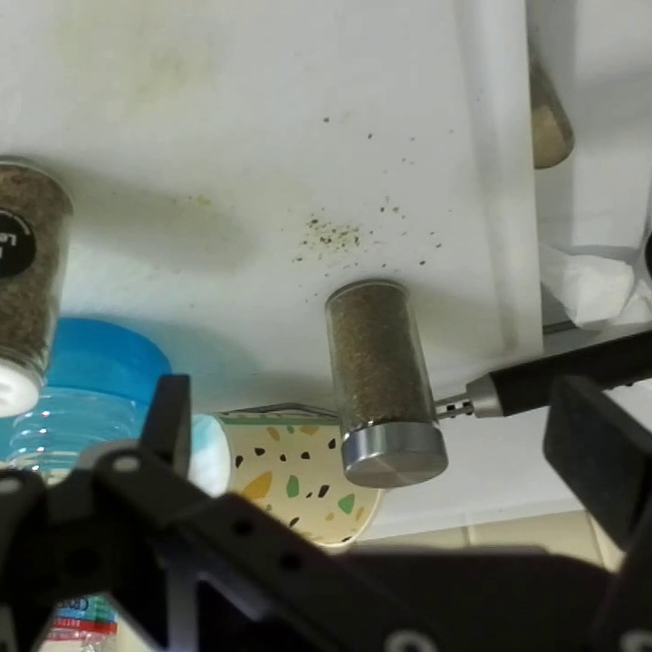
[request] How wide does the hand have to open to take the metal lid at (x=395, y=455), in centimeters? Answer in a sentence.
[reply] The metal lid at (x=395, y=455) is roughly 4.3 centimeters across.
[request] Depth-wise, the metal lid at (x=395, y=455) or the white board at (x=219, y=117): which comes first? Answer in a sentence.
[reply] Looking at the metal lid at (x=395, y=455) and the white board at (x=219, y=117), the camera sits closer to the white board.
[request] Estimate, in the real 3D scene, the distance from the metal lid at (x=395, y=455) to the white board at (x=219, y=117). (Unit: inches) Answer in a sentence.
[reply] As the crow flies, the metal lid at (x=395, y=455) to the white board at (x=219, y=117) is 5.9 inches.
